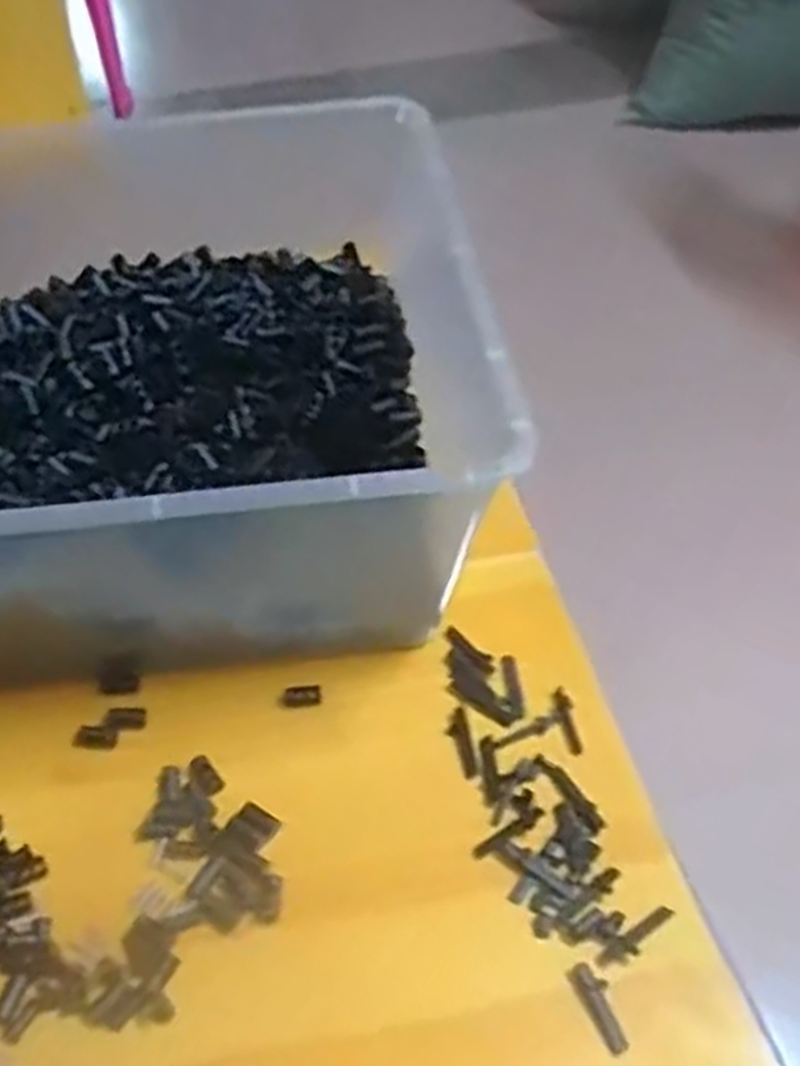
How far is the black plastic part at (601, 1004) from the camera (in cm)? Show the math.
Opposite edges: (576, 963), (626, 1051)
True size ≈ 4.0 cm
Size in the image = √((626 − 576)² + (1051 − 963)²) = 101 px
Focal length ≈ 1060 px
Depth = focal length × true size ÷ size in the image = 1060 × 4.0 ÷ 101 = 42.0 cm
